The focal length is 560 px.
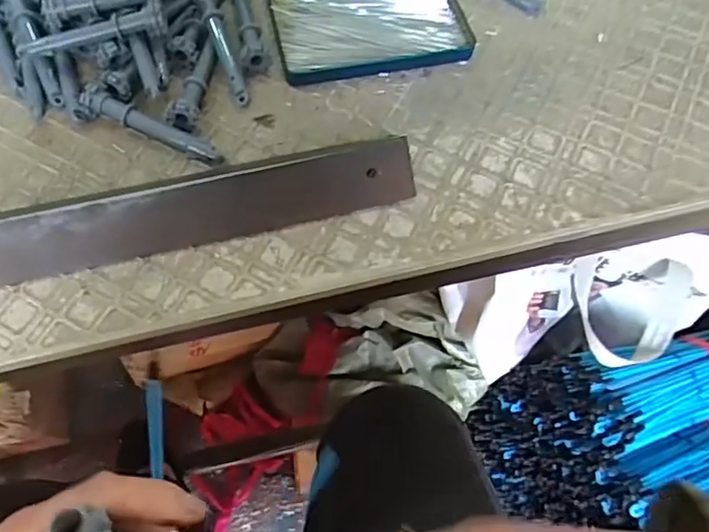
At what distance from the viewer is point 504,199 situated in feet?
1.123

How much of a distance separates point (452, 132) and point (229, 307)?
6.99 inches

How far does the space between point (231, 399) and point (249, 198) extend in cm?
74.9

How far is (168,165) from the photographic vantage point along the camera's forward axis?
32.8cm

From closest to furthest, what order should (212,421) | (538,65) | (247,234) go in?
(247,234)
(538,65)
(212,421)

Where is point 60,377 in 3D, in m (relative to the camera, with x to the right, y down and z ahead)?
(-0.490, 0.187, 0.879)

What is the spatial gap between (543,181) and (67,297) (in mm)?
280

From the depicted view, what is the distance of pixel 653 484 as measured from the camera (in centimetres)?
65.7

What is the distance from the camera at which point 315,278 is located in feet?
1.005

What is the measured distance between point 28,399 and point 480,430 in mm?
702

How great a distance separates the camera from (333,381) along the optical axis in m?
0.948

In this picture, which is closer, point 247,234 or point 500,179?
point 247,234

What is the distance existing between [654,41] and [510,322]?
430 mm

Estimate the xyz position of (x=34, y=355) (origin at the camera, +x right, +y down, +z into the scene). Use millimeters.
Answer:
(-165, 46, 270)

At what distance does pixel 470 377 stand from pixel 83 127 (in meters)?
0.691

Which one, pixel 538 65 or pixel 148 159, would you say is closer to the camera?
pixel 148 159

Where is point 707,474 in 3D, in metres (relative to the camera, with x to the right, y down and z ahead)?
(0.374, 0.224, 0.672)

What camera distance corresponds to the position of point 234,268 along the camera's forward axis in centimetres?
30.4

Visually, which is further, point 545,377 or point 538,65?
point 545,377

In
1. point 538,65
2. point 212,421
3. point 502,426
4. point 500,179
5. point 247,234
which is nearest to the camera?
point 247,234

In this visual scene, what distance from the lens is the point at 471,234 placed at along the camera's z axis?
12.98 inches

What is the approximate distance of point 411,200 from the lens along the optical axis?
13.16 inches

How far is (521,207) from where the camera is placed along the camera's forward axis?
341 mm
